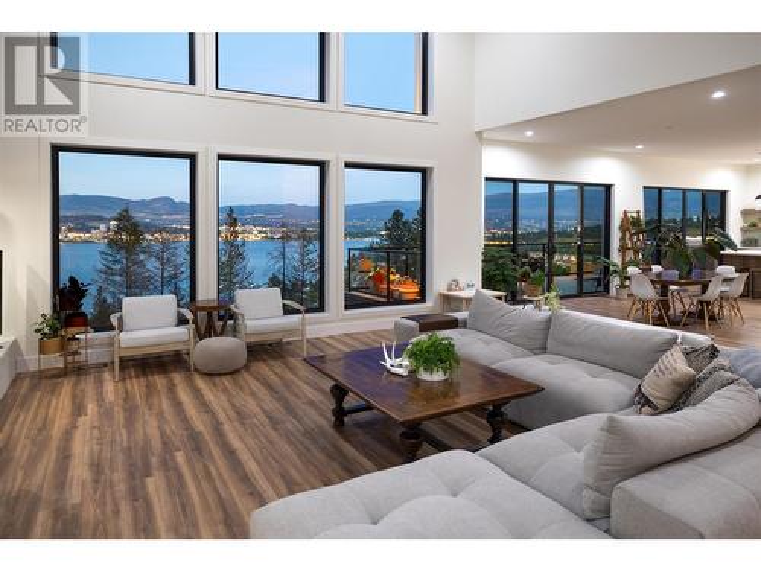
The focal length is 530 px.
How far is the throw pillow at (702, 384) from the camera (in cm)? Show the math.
Endpoints: (671, 409), (735, 372)
Real size ~ 34.9 cm
Apparent size = sqrt((735 - 671)**2 + (409 - 372)**2) = 74 px
Depth = focal length * real size / apparent size = 530 * 34.9 / 74 = 250.0 cm
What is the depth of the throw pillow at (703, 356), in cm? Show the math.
Endpoints: (689, 366), (714, 344)
Real size ~ 18.1 cm
Apparent size = sqrt((714 - 689)**2 + (366 - 344)**2) = 33 px
Depth = focal length * real size / apparent size = 530 * 18.1 / 33 = 290.7 cm
